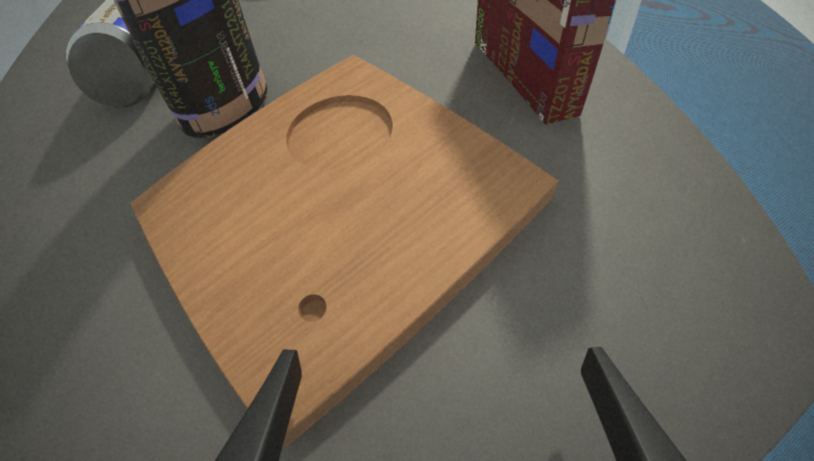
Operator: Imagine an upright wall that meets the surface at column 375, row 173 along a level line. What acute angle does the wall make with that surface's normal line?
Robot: Approx. 0 deg
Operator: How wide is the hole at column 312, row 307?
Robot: Approx. 0.009 m
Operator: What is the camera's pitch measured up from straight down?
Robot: Approx. 33 deg
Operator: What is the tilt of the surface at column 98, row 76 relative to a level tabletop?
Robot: Approx. 90 deg
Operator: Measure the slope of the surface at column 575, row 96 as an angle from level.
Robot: Approx. 90 deg
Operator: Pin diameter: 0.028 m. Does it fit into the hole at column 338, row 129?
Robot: Yes
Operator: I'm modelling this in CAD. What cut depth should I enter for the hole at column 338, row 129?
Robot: Approx. 0.004 m
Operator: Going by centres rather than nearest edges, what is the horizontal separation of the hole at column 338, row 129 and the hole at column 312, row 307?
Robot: Approx. 0.080 m
